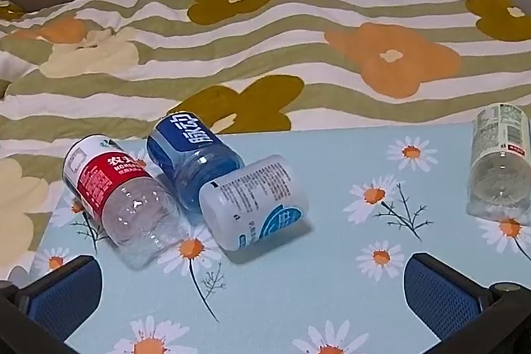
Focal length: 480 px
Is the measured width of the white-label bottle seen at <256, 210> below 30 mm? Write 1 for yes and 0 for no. 0
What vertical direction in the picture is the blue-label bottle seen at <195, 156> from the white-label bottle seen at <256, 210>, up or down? up
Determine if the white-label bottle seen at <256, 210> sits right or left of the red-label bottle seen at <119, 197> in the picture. right
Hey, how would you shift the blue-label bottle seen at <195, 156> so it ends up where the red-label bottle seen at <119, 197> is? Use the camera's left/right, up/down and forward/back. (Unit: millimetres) left: 58, down: 32 and back: 29
